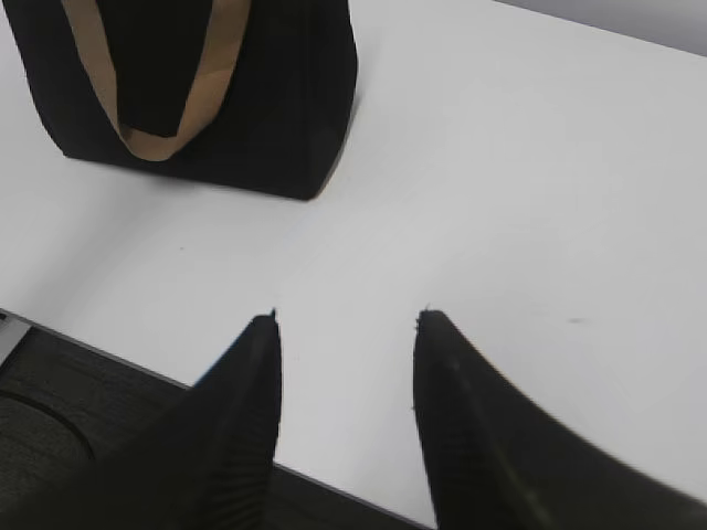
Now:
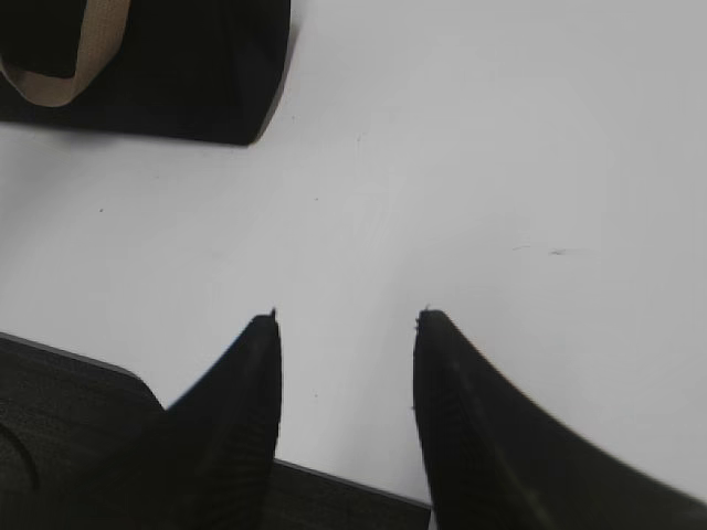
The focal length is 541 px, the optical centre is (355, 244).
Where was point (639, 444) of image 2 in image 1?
hidden
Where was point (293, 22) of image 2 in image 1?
[356, 93]
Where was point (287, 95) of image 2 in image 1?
[347, 157]
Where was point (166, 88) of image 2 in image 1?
[248, 152]
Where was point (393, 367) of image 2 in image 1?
hidden
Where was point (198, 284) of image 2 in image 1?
hidden
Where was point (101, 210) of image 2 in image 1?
[186, 249]
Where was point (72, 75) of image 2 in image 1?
[173, 135]
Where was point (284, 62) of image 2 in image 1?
[346, 127]
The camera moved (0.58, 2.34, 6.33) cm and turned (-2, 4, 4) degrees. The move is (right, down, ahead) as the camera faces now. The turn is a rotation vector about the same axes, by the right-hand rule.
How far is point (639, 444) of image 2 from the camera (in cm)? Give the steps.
Match in image 1: hidden, so can't triangulate
Depth ≈ 31.2 cm
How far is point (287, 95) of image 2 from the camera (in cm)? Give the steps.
Match in image 1: (347, 157)
Lens distortion: small
With the camera's turn undone = (347, 157) rotated by (2, -4, -4) degrees = (302, 139)
Disparity in y = 139 − 95 = 44 px
Pixels from centre = 139 − 244 = -105 px
Depth = (focal length × move down − pixels from centre × move ahead) ÷ disparity = (541 × 2.34 − (-105) × 6.33) ÷ 44 = (1265.94 − (-664.65)) ÷ 44 = 1930.59 ÷ 44 = 43.9 cm
